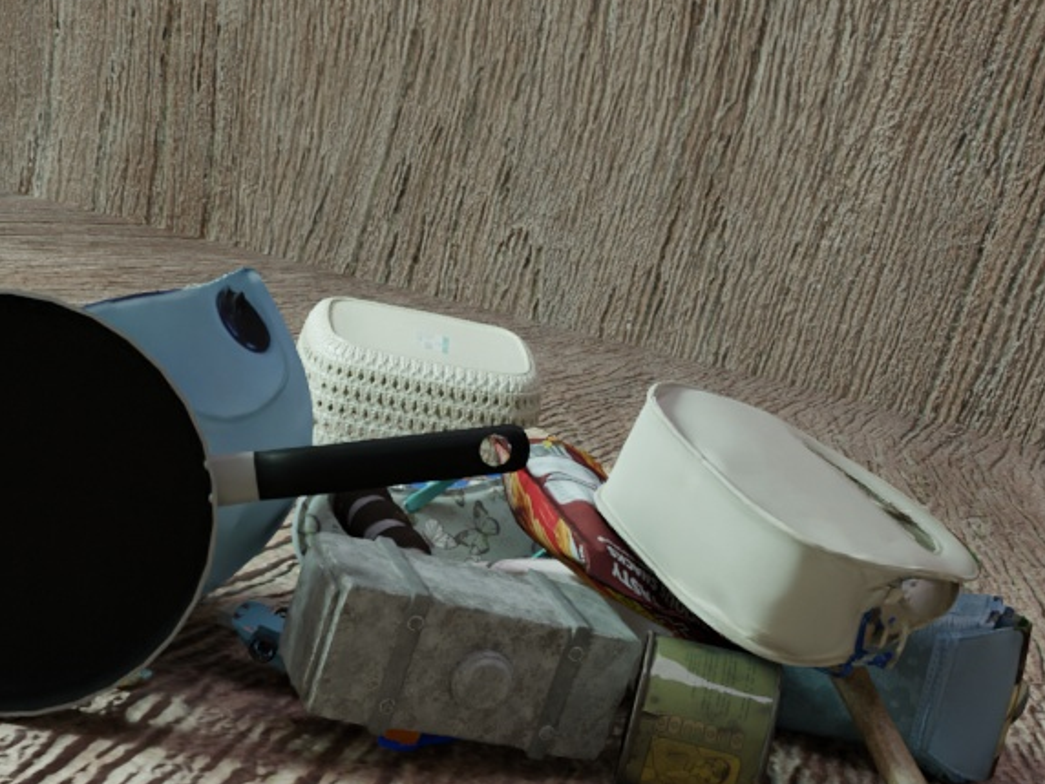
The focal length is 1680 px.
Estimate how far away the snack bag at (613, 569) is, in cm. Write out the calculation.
Endpoints: (530, 445), (728, 644)
Actual size ≈ 16.4 cm
Size in pixels = √((728 - 530)² + (644 - 445)²) = 281 px
Depth = focal length × actual size / size in pixels = 1680 × 16.4 / 281 = 98.0 cm
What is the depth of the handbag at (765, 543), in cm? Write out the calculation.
Endpoints: (630, 428), (941, 614)
Actual size ≈ 20.4 cm
Size in pixels = √((941 - 630)² + (614 - 428)²) = 362 px
Depth = focal length × actual size / size in pixels = 1680 × 20.4 / 362 = 94.7 cm
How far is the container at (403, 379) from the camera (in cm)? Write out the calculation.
Endpoints: (304, 373), (531, 351)
Actual size ≈ 20.3 cm
Size in pixels = √((531 - 304)² + (373 - 351)²) = 228 px
Depth = focal length × actual size / size in pixels = 1680 × 20.3 / 228 = 149.6 cm
